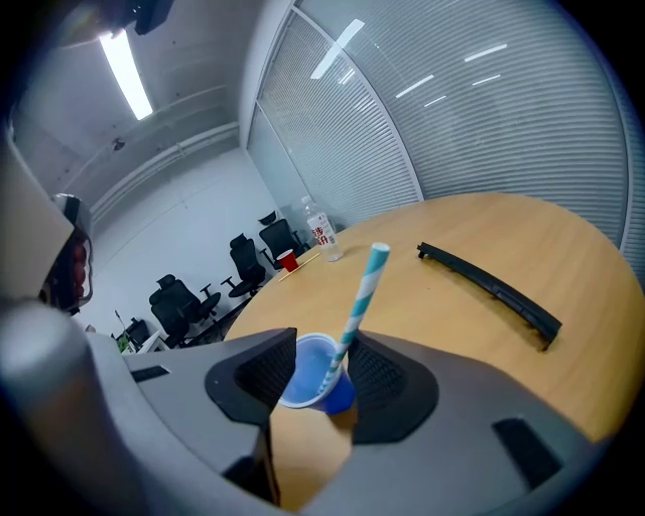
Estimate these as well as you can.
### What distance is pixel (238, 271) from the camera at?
Close to 236.0 cm.

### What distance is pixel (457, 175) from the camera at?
Close to 54.5 cm.

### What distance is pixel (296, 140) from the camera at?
Close to 124.1 cm.

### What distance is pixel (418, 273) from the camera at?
Close to 26.2 cm.

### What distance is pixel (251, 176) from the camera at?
Close to 239.4 cm.

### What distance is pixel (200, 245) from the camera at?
Close to 219.2 cm.

